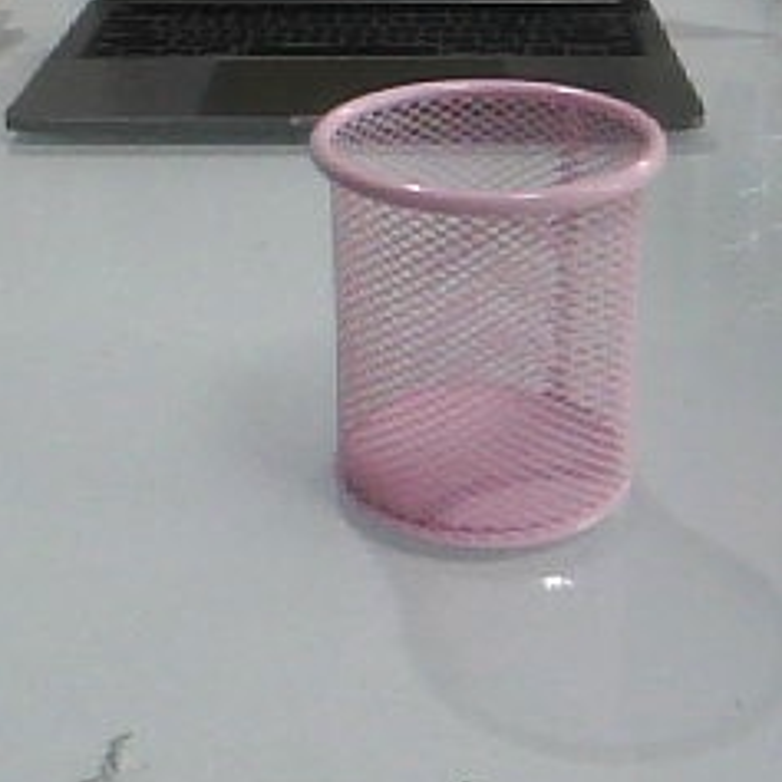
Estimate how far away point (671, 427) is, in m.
0.471
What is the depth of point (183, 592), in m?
0.399
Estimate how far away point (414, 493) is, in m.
0.415
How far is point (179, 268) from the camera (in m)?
0.574
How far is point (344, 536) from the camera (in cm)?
42.3
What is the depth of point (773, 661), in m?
0.373
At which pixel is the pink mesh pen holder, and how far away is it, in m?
(489, 232), 0.379 m
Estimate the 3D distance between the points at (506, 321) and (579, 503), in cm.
5.8
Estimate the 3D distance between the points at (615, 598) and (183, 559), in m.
0.109
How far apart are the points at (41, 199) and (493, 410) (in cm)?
29.9
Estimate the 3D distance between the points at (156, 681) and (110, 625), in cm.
2.5
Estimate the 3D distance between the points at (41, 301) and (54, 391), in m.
0.065
